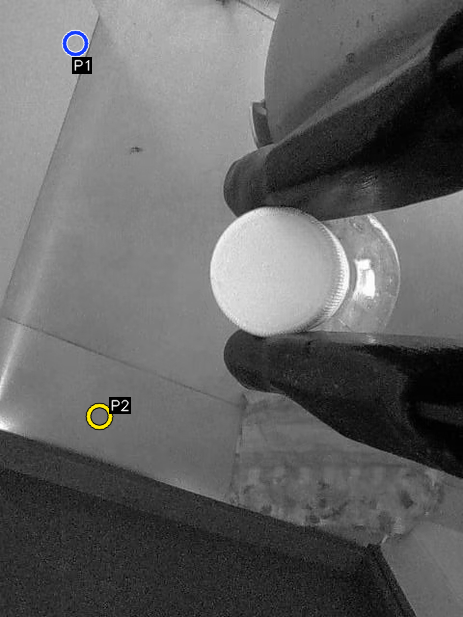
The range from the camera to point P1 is 20.9 in.
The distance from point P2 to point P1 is 23.0 in.
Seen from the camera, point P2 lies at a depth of 27.8 in.
